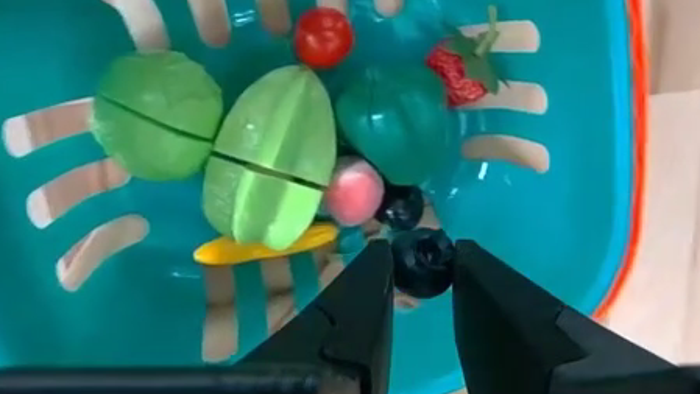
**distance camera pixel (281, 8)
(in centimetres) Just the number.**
21.8

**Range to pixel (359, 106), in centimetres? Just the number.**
20.5

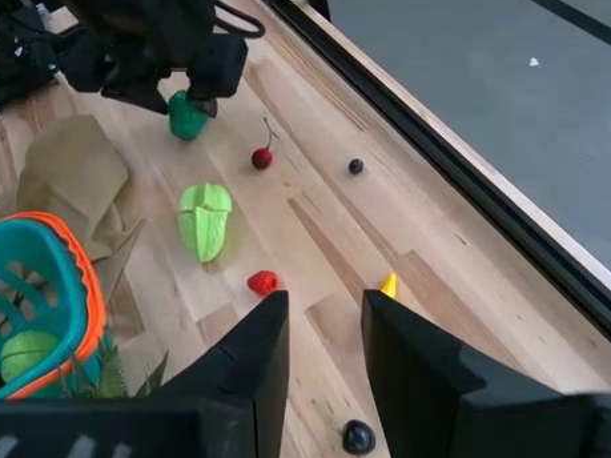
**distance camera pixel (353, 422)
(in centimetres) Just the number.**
31.9

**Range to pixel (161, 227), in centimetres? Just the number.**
45.0

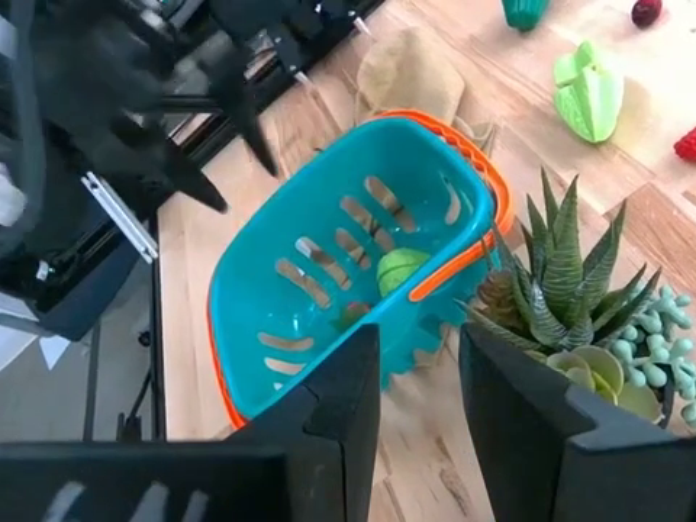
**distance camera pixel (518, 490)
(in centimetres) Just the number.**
7.0

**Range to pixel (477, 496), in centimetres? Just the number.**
28.3

